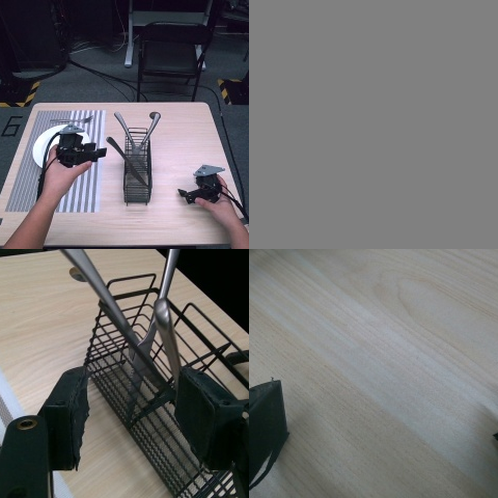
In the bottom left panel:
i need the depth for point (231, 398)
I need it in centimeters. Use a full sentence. Relative to the camera, point (231, 398) sits at a depth of 8.0 cm.
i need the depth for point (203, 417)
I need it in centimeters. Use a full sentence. Relative to the camera, point (203, 417) sits at a depth of 8.2 cm.
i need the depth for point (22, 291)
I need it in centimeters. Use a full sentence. Relative to the camera, point (22, 291) sits at a depth of 38.0 cm.
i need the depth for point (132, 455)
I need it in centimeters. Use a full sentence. Relative to the camera, point (132, 455) sits at a depth of 28.1 cm.
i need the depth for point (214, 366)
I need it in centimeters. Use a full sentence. Relative to the camera, point (214, 366) sits at a depth of 41.3 cm.
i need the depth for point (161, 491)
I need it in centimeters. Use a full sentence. Relative to the camera, point (161, 491) sits at a depth of 26.8 cm.
